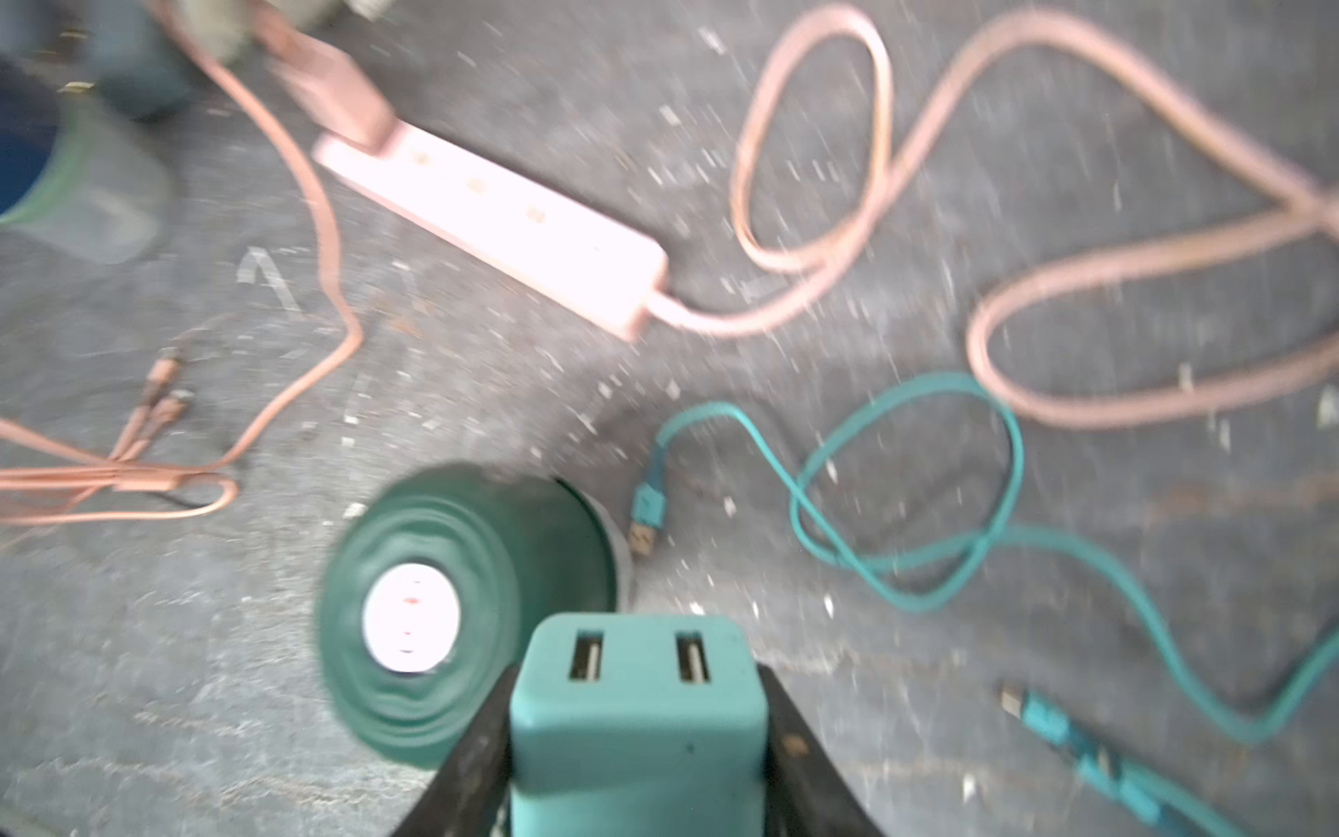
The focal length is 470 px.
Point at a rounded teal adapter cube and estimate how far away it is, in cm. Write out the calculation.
Pixel: (638, 725)
Opposite edges: (510, 725), (768, 725)
Span in the image = 768 - 510 = 258 px
True span: about 3.8 cm
Depth = focal length * true span / span in the image = 470 * 3.8 / 258 = 6.9 cm
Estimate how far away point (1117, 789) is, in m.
0.179
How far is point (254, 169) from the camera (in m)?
0.336
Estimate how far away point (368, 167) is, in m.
0.279
